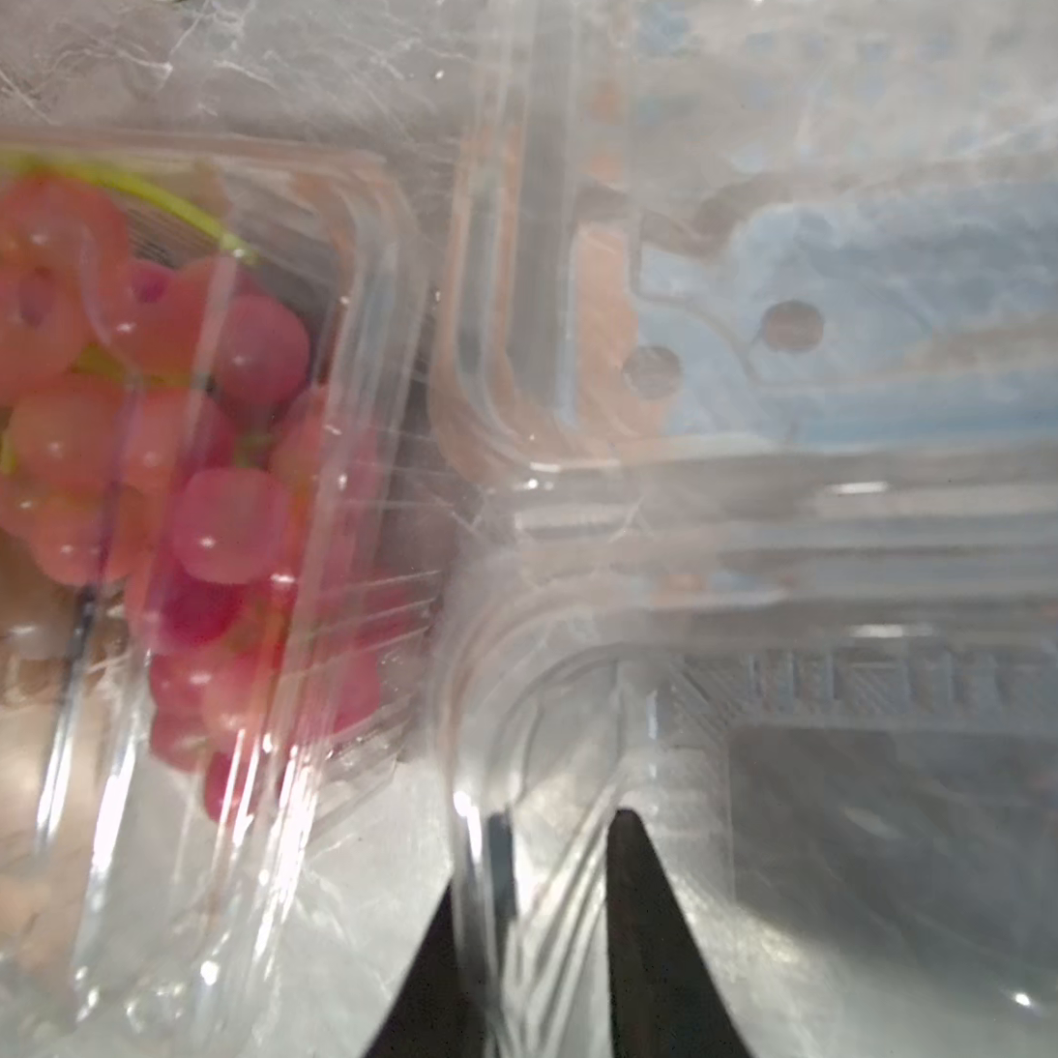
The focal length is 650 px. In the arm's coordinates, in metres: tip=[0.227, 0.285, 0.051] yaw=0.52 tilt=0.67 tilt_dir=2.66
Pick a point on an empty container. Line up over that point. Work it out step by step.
Empty container: pixel (954, 531)
Where the gripper would land: (637, 762)
Offset right in the picture ≈ 0.058 m
Offset up in the picture ≈ 0.043 m
Picture right, in the arm's axes = (cos(yaw), sin(yaw)) = (cos(0.52), sin(0.52)) = (0.868, 0.497)
Picture up, in the arm's axes = (-sin(yaw), cos(yaw)) = (-0.497, 0.868)
Move = offset right * picture right + offset up * picture up = 0.058 * (0.868, 0.497) + 0.043 * (-0.497, 0.868) = (0.029, 0.066) m
Goal = tip + move = (0.227, 0.285) + (0.029, 0.066) = (0.256, 0.351) m
Distance to move = sqrt(0.029^2 + 0.066^2) = 0.072 m
Already lined up (within 0.02 m)? 0.072 >= 0.02, so no
